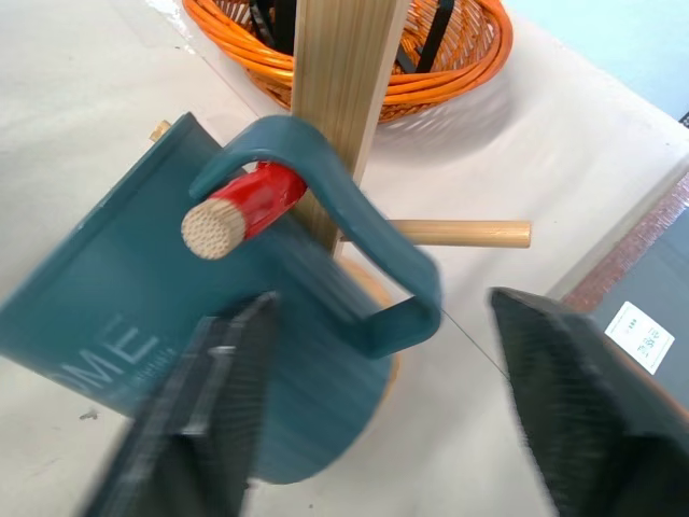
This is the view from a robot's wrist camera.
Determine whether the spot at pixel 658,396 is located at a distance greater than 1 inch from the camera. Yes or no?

yes

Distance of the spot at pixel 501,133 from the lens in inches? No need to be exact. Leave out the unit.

15

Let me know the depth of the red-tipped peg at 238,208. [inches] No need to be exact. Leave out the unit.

3

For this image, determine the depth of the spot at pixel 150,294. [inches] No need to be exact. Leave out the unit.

4

